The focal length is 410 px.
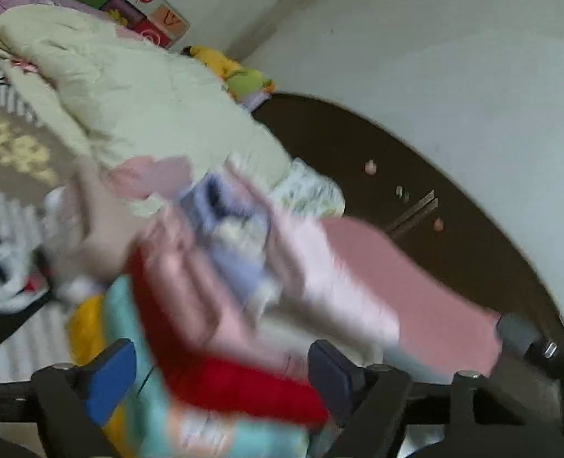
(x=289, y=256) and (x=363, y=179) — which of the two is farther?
(x=363, y=179)

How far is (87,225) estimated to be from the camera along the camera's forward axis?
374mm

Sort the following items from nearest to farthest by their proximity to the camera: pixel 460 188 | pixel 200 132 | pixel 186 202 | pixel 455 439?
pixel 455 439 < pixel 186 202 < pixel 200 132 < pixel 460 188

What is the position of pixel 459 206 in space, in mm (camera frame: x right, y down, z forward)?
(501, -69, 1078)

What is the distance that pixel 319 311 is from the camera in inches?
11.79

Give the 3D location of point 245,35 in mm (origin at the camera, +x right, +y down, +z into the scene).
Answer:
(-148, -916, 1775)

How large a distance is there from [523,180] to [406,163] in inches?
14.30

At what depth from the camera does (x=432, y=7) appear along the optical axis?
1354 millimetres

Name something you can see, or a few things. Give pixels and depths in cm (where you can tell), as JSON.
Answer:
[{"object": "pink garment", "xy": [331, 279]}, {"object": "dark wardrobe", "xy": [386, 175], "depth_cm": 118.2}, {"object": "cream quilt", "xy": [140, 92], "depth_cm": 78.4}]

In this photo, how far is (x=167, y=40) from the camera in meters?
1.573

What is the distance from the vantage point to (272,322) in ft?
0.914

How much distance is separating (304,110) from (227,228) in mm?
1193

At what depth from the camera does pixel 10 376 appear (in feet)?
0.883

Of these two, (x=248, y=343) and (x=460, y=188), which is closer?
(x=248, y=343)

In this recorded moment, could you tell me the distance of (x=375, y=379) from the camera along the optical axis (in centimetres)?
9.8

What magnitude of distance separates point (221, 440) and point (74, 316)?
0.700ft

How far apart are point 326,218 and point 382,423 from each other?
3.337 ft

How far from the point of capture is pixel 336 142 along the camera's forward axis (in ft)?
4.240
